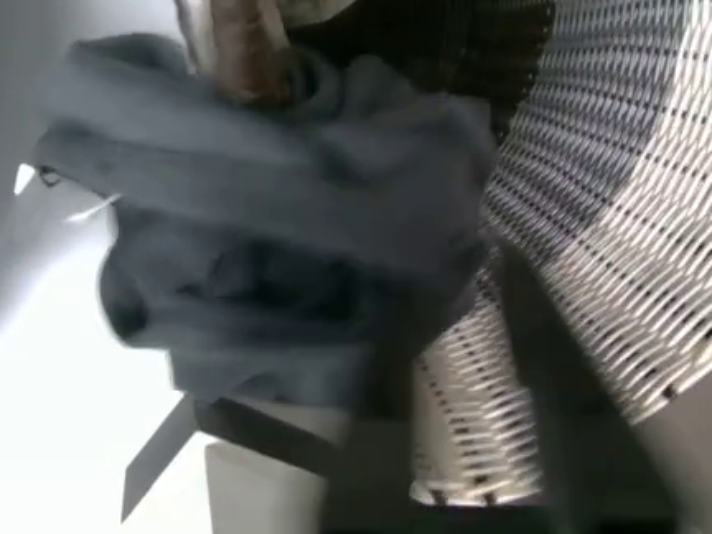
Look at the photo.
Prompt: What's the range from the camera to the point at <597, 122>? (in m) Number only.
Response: 0.389

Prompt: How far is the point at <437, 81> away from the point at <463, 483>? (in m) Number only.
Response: 0.420

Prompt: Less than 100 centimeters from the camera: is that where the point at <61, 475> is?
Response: Yes

